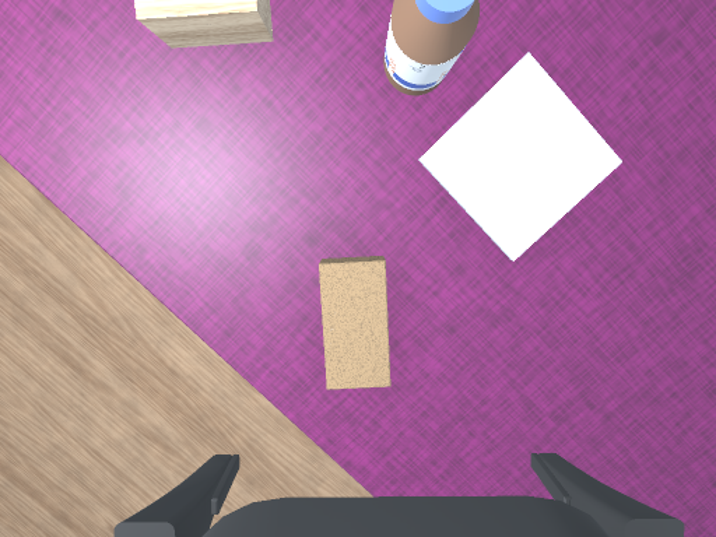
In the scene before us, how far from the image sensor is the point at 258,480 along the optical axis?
1.15 metres

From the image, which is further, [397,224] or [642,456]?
[642,456]

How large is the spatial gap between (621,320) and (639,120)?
0.15 meters

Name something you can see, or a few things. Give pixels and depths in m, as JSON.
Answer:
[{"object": "block", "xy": [206, 21], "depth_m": 0.268}, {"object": "bottle", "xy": [427, 41], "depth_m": 0.221}, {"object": "tile", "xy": [520, 158], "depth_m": 0.313}, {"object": "box", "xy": [355, 322], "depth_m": 0.307}]

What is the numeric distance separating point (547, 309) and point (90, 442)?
1.26m

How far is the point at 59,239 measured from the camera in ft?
3.46

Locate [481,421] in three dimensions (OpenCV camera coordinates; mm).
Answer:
(103, 128, 352)

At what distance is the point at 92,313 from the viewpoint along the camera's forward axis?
108.3cm

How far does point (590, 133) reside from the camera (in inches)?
12.21

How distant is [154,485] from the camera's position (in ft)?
3.80

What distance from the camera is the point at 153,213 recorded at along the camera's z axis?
1.068 ft

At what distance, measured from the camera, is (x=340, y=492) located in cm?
116.0

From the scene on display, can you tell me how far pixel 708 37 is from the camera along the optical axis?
12.04 inches

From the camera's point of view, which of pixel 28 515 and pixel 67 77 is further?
pixel 28 515

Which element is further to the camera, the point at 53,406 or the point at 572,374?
the point at 53,406

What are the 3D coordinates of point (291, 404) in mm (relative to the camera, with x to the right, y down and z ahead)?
(-55, 113, 350)

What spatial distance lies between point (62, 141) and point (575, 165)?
15.17 inches

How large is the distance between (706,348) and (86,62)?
1.738ft
